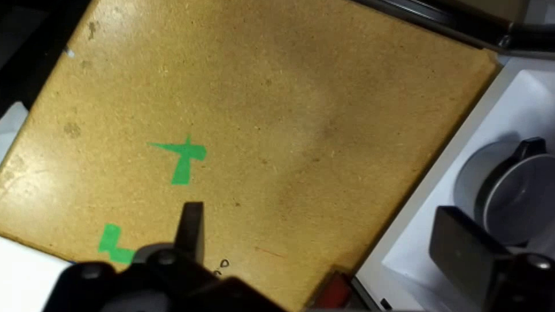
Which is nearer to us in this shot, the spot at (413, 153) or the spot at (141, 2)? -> the spot at (141, 2)
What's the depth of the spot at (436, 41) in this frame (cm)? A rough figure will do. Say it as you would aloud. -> fifty-nine centimetres
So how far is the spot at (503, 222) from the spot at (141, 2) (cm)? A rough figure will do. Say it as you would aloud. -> fifty-three centimetres
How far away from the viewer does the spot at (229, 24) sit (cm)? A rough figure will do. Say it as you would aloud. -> fifty-two centimetres
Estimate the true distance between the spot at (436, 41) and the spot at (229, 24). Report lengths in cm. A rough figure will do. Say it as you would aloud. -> twenty-eight centimetres
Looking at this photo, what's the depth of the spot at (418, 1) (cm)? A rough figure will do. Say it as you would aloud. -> fifty centimetres
